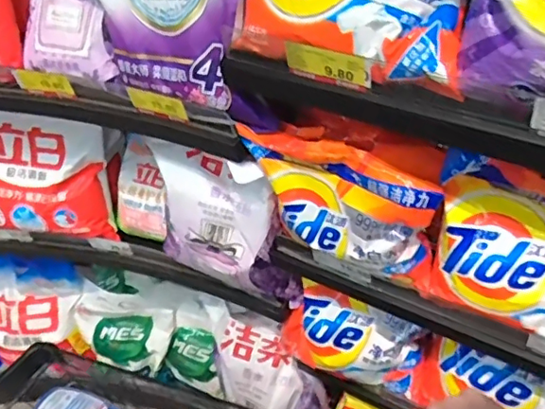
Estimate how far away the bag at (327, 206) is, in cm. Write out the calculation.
Edge pixels: (236, 125), (443, 201)
Actual size ~ 27.5 cm
Size in pixels = sqrt((443 - 236)**2 + (201 - 125)**2) = 221 px
Focal length ~ 560 px
Distance = focal length * actual size / size in pixels = 560 * 27.5 / 221 = 69.7 cm
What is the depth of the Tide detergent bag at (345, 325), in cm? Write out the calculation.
Edge pixels: (290, 313), (415, 365)
Actual size ~ 22.4 cm
Size in pixels = sqrt((415 - 290)**2 + (365 - 313)**2) = 135 px
Distance = focal length * actual size / size in pixels = 560 * 22.4 / 135 = 92.9 cm
